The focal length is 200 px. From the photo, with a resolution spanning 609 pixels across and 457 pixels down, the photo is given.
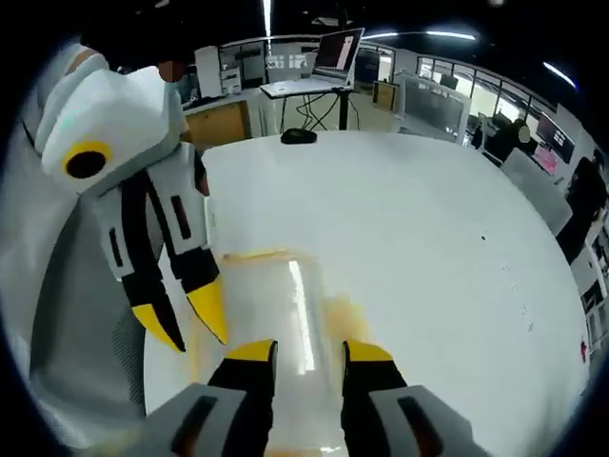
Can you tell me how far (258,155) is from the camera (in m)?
0.47

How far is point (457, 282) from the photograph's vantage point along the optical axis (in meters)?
0.23

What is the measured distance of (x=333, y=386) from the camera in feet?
0.54

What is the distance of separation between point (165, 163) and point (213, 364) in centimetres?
20.4

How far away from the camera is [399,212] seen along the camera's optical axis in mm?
323

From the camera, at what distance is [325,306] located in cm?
22.4

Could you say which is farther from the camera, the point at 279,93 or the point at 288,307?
the point at 279,93

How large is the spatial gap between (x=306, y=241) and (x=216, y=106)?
1.66 m

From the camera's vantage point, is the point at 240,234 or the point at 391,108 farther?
the point at 391,108

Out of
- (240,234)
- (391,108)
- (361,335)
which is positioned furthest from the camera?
(391,108)

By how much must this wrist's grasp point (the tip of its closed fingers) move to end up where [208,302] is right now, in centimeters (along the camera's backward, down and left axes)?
(1.5, -1.7, 7.3)

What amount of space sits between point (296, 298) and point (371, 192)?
0.806 feet

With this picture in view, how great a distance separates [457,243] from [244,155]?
520mm

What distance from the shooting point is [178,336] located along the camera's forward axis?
12.1 cm

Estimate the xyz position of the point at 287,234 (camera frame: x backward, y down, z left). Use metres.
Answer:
(-0.293, -0.011, 0.027)

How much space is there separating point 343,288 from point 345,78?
0.64m

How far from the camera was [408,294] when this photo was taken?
227 mm

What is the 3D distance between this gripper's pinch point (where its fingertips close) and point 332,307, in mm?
99

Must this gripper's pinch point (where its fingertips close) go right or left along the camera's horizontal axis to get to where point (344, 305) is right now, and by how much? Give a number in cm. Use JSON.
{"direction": "right", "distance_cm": 3.4}

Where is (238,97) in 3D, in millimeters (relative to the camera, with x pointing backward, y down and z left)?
(-1268, -1192, 557)

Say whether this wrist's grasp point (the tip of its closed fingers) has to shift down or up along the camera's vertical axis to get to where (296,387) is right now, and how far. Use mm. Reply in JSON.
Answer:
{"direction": "down", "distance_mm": 93}

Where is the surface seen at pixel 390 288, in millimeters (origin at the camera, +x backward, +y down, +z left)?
(-235, 59, -108)

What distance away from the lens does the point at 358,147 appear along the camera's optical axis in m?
0.49

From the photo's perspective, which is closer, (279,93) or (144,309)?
(144,309)

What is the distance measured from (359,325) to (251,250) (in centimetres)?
17.3

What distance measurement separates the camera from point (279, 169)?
1.357 feet

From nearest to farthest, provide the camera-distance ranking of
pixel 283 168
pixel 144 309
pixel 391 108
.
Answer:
pixel 144 309 < pixel 283 168 < pixel 391 108
